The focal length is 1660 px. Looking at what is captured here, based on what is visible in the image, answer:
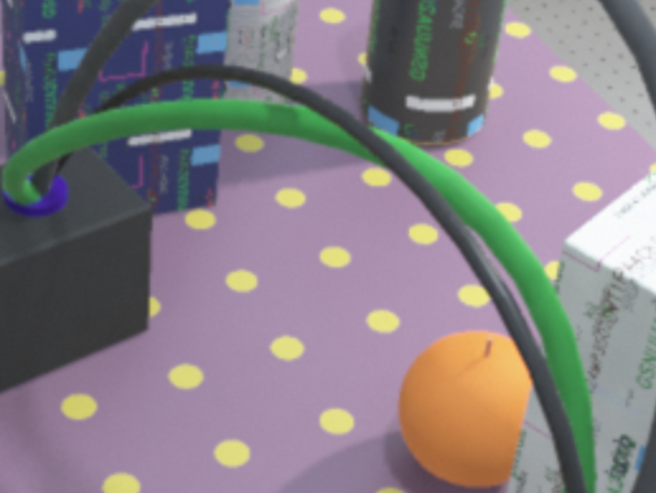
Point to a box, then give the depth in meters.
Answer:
(624, 382), 0.562 meters

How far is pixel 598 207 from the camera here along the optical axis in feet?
2.999

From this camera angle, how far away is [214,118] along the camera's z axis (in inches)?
21.85

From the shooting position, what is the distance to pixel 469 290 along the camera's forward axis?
850 mm

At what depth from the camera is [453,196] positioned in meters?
0.504

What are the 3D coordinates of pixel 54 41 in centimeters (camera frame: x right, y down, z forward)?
(-12.9, -9.6, 78.4)

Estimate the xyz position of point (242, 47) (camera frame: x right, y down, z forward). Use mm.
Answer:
(-46, -109, 904)

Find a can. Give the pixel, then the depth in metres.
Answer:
(436, 29), 0.890 metres

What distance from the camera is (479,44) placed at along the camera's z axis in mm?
904

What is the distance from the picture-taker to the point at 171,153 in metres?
0.851

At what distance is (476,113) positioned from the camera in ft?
3.082

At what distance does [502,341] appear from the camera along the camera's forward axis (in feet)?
2.393
